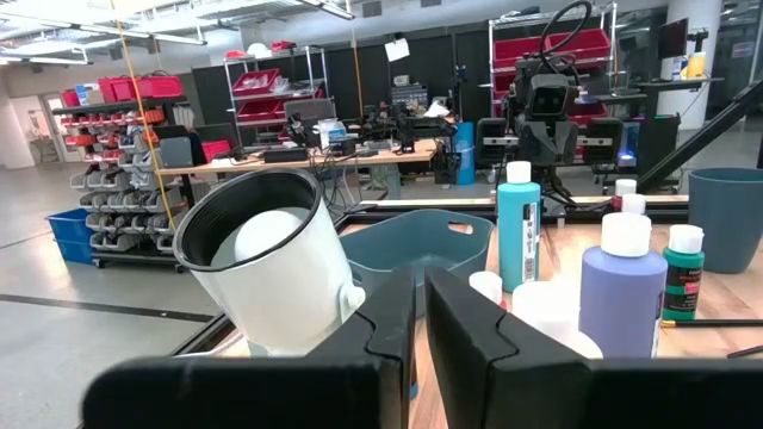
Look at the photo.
<question>The blue bottle at x=518, y=197 sideways from the fingers: how far?</question>
<answer>right 14.5 cm</answer>
<question>sideways offset the teal bottle at x=684, y=256 vs gripper</question>
<answer>right 29.0 cm</answer>
<question>Along the gripper's pointing direction, how far is the fingertip plane from the blue bottle at x=518, y=197?</question>
<answer>33.7 cm</answer>
